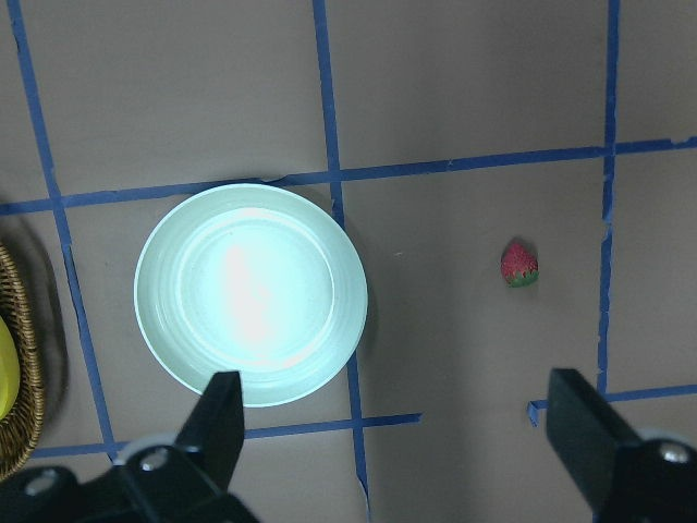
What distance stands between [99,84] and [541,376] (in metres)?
0.471

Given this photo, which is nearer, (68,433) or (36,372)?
(36,372)

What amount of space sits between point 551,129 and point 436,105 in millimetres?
102

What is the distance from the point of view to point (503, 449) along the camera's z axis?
0.507 metres

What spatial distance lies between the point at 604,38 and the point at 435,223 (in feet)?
0.677

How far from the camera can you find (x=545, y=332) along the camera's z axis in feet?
1.572

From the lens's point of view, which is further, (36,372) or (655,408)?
(655,408)

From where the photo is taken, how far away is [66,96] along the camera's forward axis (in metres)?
0.416

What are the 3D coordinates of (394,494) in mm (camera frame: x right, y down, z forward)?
(38, 237, 515)

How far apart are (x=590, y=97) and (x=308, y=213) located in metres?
0.258

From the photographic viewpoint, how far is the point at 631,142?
44.1 centimetres

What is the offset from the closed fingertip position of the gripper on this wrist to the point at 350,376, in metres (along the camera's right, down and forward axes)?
(-0.018, 0.072, 0.324)

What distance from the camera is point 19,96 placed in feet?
1.361

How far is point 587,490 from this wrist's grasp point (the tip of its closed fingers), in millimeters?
60

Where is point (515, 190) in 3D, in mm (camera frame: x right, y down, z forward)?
(139, -61, 447)

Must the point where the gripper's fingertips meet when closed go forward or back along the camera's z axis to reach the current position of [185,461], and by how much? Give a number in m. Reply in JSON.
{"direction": "back", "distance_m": 0.058}

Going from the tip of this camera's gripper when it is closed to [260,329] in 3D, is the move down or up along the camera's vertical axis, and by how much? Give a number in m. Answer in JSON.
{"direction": "down", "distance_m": 0.025}

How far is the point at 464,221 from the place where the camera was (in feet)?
1.483

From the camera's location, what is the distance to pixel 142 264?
0.429m

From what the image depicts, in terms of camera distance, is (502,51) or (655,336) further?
(655,336)

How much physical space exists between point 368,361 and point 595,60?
32.7 cm

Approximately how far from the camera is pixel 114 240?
44.5 centimetres

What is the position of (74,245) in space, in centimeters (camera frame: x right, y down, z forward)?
(-24.8, -1.2, 44.5)

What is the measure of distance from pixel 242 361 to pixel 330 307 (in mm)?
96

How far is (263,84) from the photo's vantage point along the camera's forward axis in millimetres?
419
